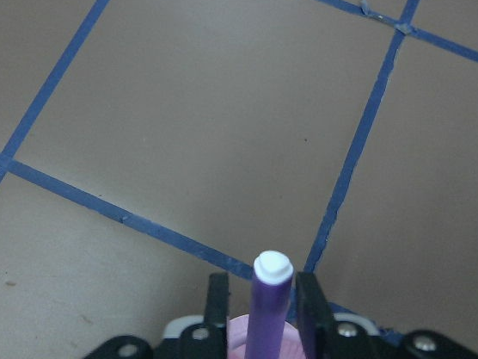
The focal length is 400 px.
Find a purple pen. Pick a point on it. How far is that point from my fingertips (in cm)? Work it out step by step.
Where the fingertips would meet: at (261, 297), depth ≈ 16.0 cm
Purple pen: at (273, 269), depth ≈ 15.1 cm
Ahead = object depth - fingertip depth = 15.1 - 16.0 = -0.9 cm
Right of the fingertips ≈ 0.4 cm
Down from the fingertips ≈ -1.4 cm
Straight-line distance = √(ahead² + right² + down²) = √((-0.9)² + 0.4² + (-1.4)²) = 1.7 cm
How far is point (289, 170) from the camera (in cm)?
30.9
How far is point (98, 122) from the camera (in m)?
0.316
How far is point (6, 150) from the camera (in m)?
0.308
